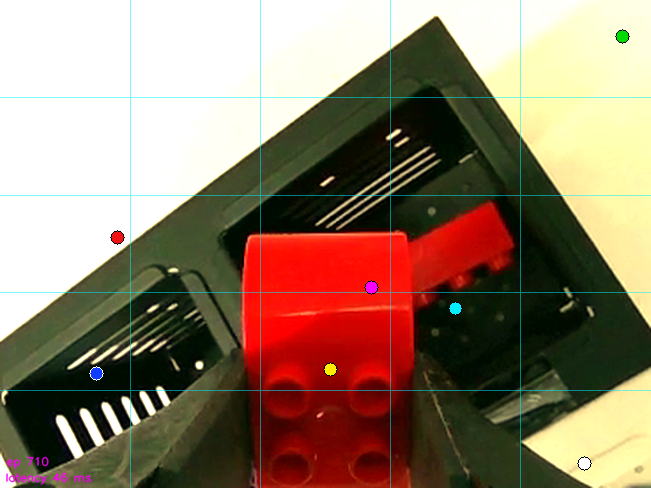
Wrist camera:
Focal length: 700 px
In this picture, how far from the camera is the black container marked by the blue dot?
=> 10.2 inches
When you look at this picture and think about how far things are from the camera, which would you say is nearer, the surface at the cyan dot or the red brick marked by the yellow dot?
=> The red brick marked by the yellow dot
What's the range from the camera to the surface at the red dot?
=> 14.4 inches
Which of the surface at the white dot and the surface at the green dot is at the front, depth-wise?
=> The surface at the white dot
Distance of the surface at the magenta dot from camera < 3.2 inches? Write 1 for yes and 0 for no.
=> 0
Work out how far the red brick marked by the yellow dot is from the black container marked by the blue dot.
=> 6.0 inches
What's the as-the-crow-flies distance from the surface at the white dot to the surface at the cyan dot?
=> 4.8 inches
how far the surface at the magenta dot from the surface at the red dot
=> 10.2 inches
